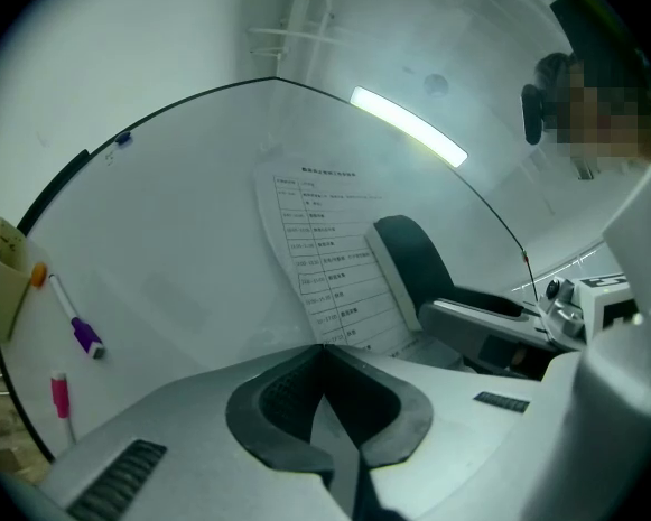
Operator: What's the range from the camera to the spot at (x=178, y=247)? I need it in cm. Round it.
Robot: About 12 cm.
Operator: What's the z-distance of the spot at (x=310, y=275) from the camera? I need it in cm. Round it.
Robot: It's roughly 14 cm from the lens.
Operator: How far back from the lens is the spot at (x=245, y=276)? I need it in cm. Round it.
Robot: Maybe 12 cm.
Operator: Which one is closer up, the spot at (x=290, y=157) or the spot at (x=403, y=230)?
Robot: It's the spot at (x=403, y=230).
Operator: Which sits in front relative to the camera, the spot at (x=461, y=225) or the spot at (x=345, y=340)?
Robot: Going with the spot at (x=345, y=340).
